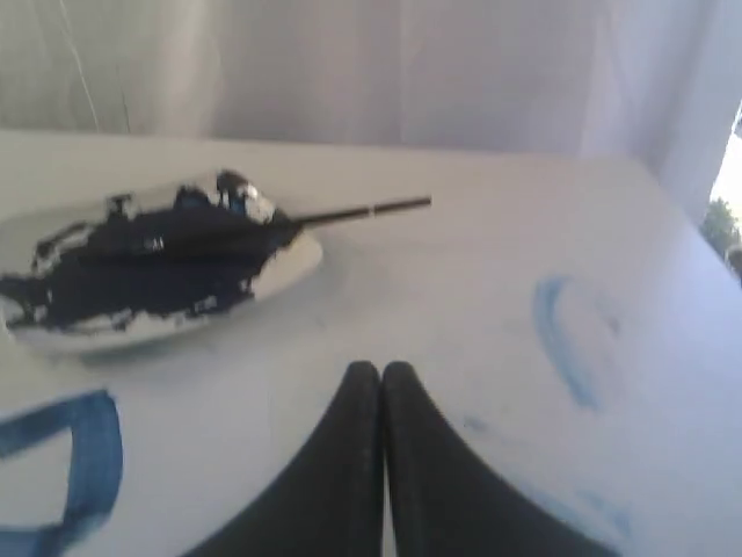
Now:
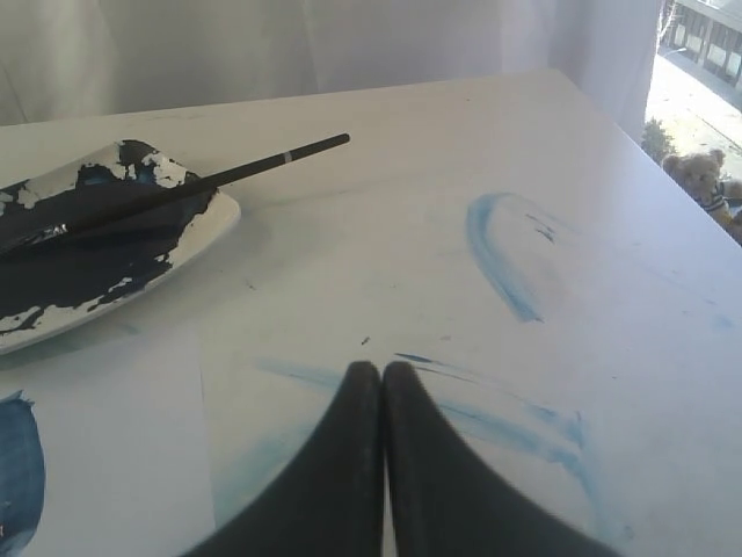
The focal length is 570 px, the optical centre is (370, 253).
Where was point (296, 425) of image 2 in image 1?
hidden
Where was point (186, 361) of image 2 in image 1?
[258, 387]
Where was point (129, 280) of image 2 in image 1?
[213, 299]
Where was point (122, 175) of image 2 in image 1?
[216, 202]
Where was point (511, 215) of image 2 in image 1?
[578, 299]
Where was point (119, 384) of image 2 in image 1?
[197, 398]
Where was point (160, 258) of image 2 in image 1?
[243, 283]
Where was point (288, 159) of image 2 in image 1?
[371, 215]
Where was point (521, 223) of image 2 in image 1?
[586, 308]
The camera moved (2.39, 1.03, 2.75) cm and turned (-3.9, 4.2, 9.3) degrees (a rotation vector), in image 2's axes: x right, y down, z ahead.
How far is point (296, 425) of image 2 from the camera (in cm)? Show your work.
In image 1: hidden, so can't triangulate
Depth by eye ≈ 30.6 cm
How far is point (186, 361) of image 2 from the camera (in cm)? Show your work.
In image 1: (258, 387)
Lens distortion: small
Corrected for the turn = (258, 387) rotated by (3.9, -4.2, -9.3) degrees = (236, 368)
Shift in x = 236 - 186 = 50 px
Pixels from centre = 236 - 370 = -134 px
Depth = (focal length · move right - pixels from centre · move ahead) / shift = (570 · 2.39 - (-134) · 2.75) / 50 = (1362.3 - (-368.5)) / 50 = 1730.8 / 50 = 34.6 cm
